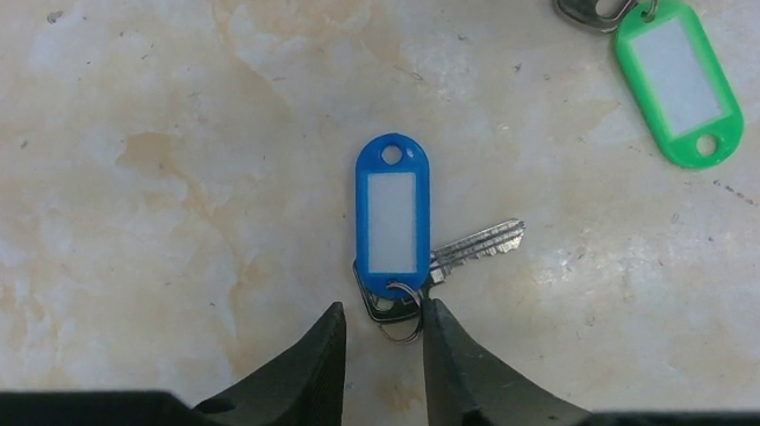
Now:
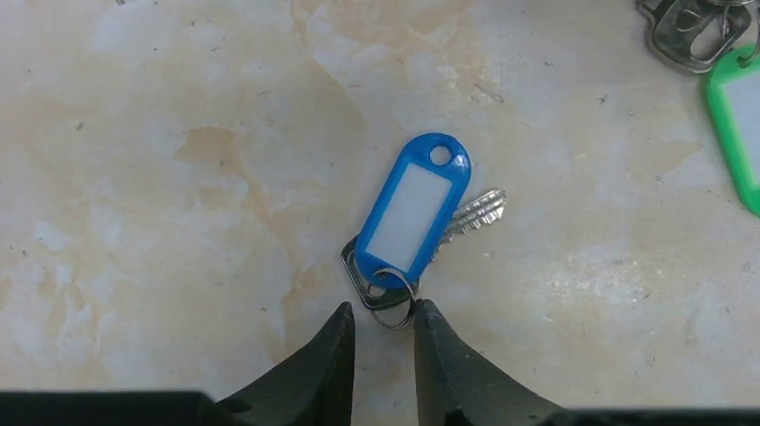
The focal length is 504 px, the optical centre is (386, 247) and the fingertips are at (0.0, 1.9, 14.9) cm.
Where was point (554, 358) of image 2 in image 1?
[496, 326]
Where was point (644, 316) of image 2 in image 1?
[579, 276]
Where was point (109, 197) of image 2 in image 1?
[58, 210]
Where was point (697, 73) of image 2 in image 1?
[606, 32]
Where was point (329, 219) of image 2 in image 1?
[267, 211]
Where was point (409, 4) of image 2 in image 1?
out of view
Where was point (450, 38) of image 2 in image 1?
[365, 23]
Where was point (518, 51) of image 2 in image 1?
[432, 29]
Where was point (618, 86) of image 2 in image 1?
[531, 52]
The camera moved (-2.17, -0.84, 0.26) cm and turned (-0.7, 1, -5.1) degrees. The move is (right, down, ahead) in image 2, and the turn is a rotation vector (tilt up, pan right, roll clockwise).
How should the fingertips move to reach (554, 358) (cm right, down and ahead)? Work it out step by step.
Match in image 1: (496, 326)
Lens distortion: small
Corrected for the turn = (496, 326) rotated by (0.7, -1, 5.1) degrees = (479, 328)
Disparity in x = 479 - 554 = -75 px
Pixels from centre = 479 - 386 = 93 px
Depth = (focal length · move right - pixels from centre · move ahead) / disparity = (504 · (-2.17) - 93 · 0.26) / (-75) = (-1093.68 - 24.18) / (-75) = -1117.86 / (-75) = 14.9 cm
Right of the camera = (x - centre x) · depth / focal length = (554 - 386) · 14.9 / 504 = 5.0 cm
Down from the camera = (y - centre y) · depth / focal length = (358 - 247) · 14.9 / 504 = 3.3 cm
Offset = (right, down, depth) - fingertips = (5.0, 3.3, 14.9) - (0.0, 1.9, 14.9) = (5.0, 1.4, 0.0) cm
Is that point where the fingertips would close? maybe
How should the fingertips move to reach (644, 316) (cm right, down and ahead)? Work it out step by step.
Match in image 1: (579, 276)
Lens distortion: small
Corrected for the turn = (579, 276) rotated by (0.7, -1, 5.1) degrees = (566, 286)
Disparity in x = 566 - 644 = -78 px
Pixels from centre = 566 - 386 = 180 px
Depth = (focal length · move right - pixels from centre · move ahead) / disparity = (504 · (-2.17) - 180 · 0.26) / (-78) = (-1093.68 - 46.8) / (-78) = -1140.48 / (-78) = 14.6 cm
Right of the camera = (x - centre x) · depth / focal length = (644 - 386) · 14.6 / 504 = 7.5 cm
Down from the camera = (y - centre y) · depth / focal length = (316 - 247) · 14.6 / 504 = 2.0 cm
Offset = (right, down, depth) - fingertips = (7.5, 2.0, 14.6) - (0.0, 1.9, 14.9) = (7.5, 0.1, -0.3) cm
Is that point where the fingertips would close? no
